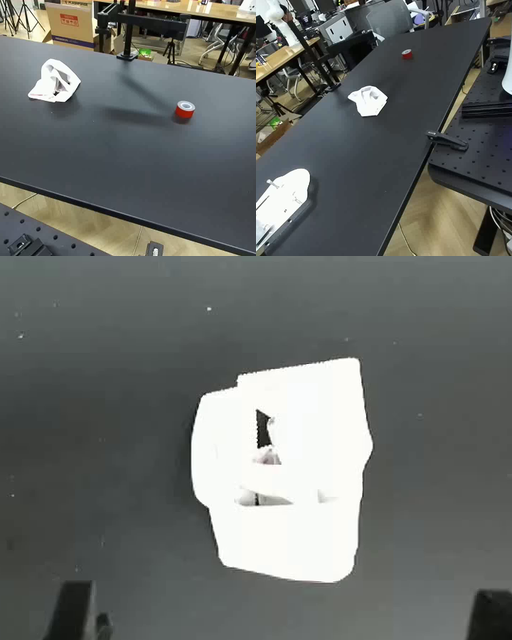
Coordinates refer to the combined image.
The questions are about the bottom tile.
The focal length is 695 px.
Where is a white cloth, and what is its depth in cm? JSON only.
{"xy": [322, 532], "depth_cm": 45.8}
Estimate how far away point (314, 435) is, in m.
0.496
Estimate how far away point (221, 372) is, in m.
0.473
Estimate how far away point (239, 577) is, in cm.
55.8
